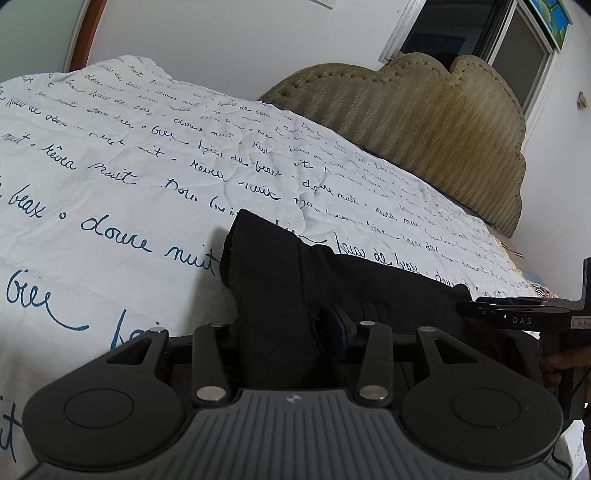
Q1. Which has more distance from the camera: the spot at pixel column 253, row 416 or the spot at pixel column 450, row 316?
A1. The spot at pixel column 450, row 316 is farther.

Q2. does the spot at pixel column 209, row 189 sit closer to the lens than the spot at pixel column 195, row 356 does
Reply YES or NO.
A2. NO

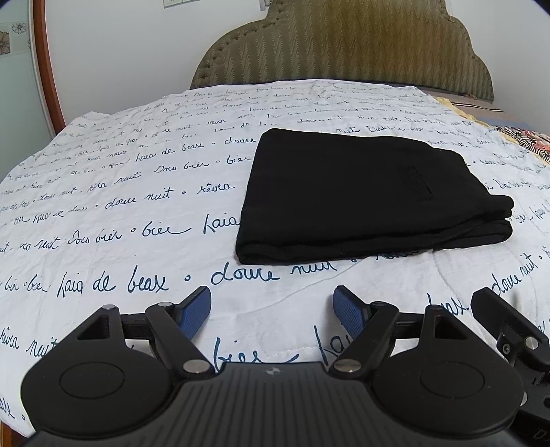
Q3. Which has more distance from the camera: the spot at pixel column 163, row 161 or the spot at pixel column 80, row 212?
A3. The spot at pixel column 163, row 161 is farther.

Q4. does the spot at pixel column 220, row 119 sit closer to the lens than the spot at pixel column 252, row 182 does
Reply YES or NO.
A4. NO

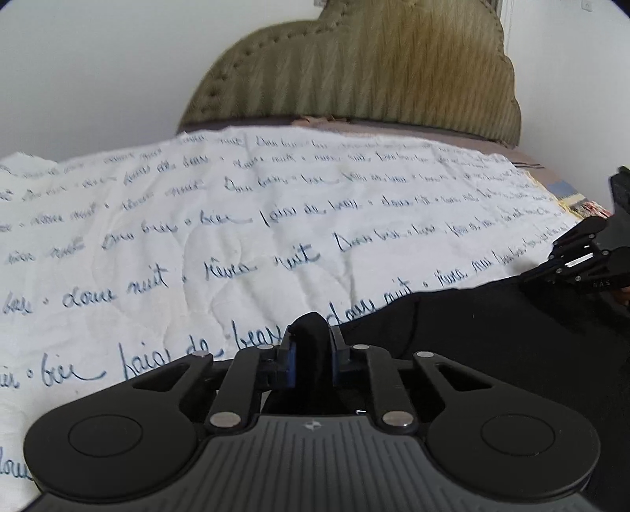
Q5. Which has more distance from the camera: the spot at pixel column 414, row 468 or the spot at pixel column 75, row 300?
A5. The spot at pixel column 75, row 300 is farther.

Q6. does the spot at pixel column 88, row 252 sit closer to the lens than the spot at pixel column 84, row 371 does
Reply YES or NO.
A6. NO

